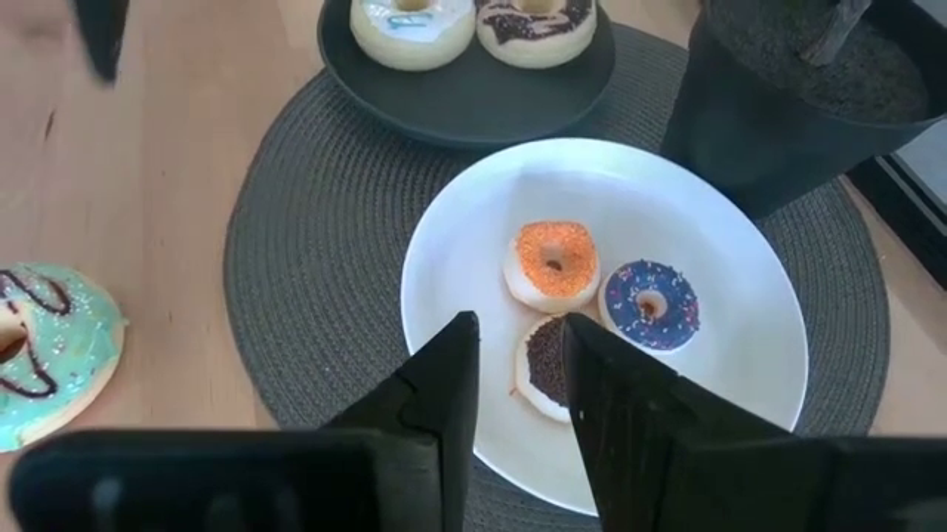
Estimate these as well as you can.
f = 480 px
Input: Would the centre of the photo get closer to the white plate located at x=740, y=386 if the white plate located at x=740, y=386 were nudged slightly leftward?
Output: yes
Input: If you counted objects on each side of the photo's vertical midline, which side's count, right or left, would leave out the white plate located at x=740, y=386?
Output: left
